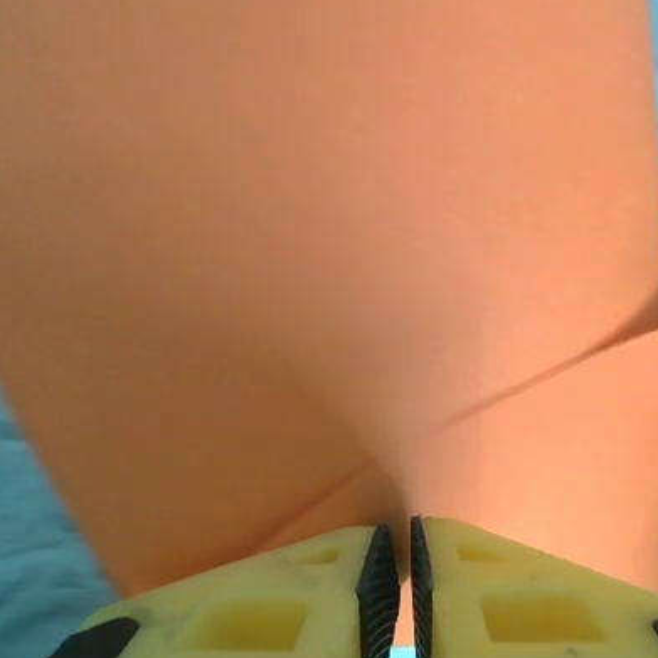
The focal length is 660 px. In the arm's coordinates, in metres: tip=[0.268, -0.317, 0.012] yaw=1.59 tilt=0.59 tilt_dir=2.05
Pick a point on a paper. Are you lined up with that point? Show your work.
Paper: pixel (275, 204)
Going straight down, the gripper lands at: (392, 554)
Error right in the picture: about -0.015 m
Error up in the picture: about 0.049 m
Picture right, in the arm's axes = (cos(yaw), sin(yaw)) = (cos(1.59), sin(1.59)) = (-0.019, 1.000)
Picture up, in the arm's axes = (-sin(yaw), cos(yaw)) = (-1.000, -0.019)
Move = error right * picture right + error up * picture up = -0.015 * (-0.019, 1.000) + 0.049 * (-1.000, -0.019) = (-0.049, -0.016) m
Target = tip + move = (0.268, -0.317) + (-0.049, -0.016) = (0.219, -0.333) m
Length of the move = sqrt((-0.049)^2 + (-0.016)^2) = 0.052 m
Lined up (within 0.02 m)? 0.052 >= 0.02, so no
